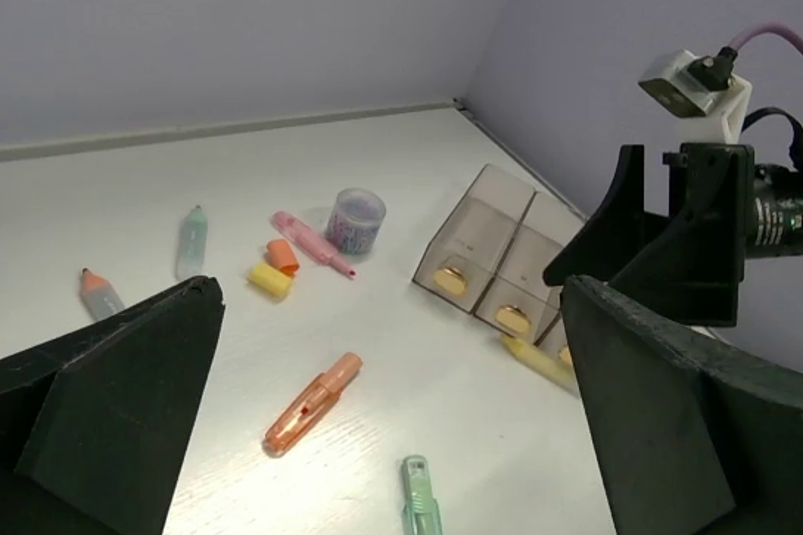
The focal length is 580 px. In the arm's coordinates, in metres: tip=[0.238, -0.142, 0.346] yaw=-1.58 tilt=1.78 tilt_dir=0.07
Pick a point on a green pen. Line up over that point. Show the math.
Green pen: at (423, 516)
Going straight down, the gripper lands: below the image
Error right in the image ≈ 0.132 m
Error up in the image ≈ 0.108 m
Image right, in the arm's axes = (cos(yaw), sin(yaw)) = (cos(-1.58), sin(-1.58)) = (-0.009, -1.000)
Image up, in the arm's axes = (-sin(yaw), cos(yaw)) = (1.000, -0.009)
Move = error right × image right + error up × image up = 0.132 × (-0.009, -1.000) + 0.108 × (1.000, -0.009) = (0.107, -0.133) m
New position = tip + move = (0.238, -0.142) + (0.107, -0.133) = (0.345, -0.275) m
Length of the move = √(0.107² + (-0.133)²) = 0.171 m
Lined up before moving (within 0.02 m)? 0.171 ≥ 0.02, so no
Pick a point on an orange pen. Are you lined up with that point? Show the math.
Orange pen: at (324, 391)
Going straight down, the gripper lands: below the image
Error right in the image ≈ 0.038 m
Error up in the image ≈ 0.197 m
Image right, in the arm's axes = (cos(yaw), sin(yaw)) = (cos(-1.58), sin(-1.58)) = (-0.009, -1.000)
Image up, in the arm's axes = (-sin(yaw), cos(yaw)) = (1.000, -0.009)
Move = error right × image right + error up × image up = 0.038 × (-0.009, -1.000) + 0.197 × (1.000, -0.009) = (0.197, -0.040) m
New position = tip + move = (0.238, -0.142) + (0.197, -0.040) = (0.435, -0.182) m
Length of the move = √(0.197² + (-0.040)²) = 0.201 m
Lined up (within 0.02 m)? 0.201 ≥ 0.02, so no
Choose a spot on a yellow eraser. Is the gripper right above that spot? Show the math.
Yellow eraser: at (271, 280)
Going straight down, the gripper lands: below the image
Error right in the image ≈ -0.030 m
Error up in the image ≈ 0.304 m
Image right, in the arm's axes = (cos(yaw), sin(yaw)) = (cos(-1.58), sin(-1.58)) = (-0.009, -1.000)
Image up, in the arm's axes = (-sin(yaw), cos(yaw)) = (1.000, -0.009)
Move = error right × image right + error up × image up = -0.030 × (-0.009, -1.000) + 0.304 × (1.000, -0.009) = (0.304, 0.027) m
New position = tip + move = (0.238, -0.142) + (0.304, 0.027) = (0.542, -0.115) m
Length of the move = √(0.304² + 0.027²) = 0.305 m
Lined up (within 0.02 m)? 0.305 ≥ 0.02, so no
